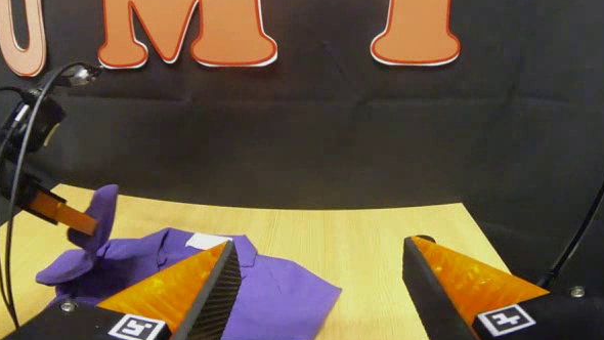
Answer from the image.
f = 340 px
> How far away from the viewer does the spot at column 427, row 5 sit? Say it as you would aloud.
Forty-three centimetres
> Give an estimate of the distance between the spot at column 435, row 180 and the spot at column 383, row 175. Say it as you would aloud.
Twelve centimetres
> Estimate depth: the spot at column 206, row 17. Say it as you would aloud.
Forty-six centimetres
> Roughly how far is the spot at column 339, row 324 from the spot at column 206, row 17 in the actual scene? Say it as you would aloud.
Fifty-seven centimetres
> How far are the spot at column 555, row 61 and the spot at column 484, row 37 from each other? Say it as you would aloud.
Nineteen centimetres
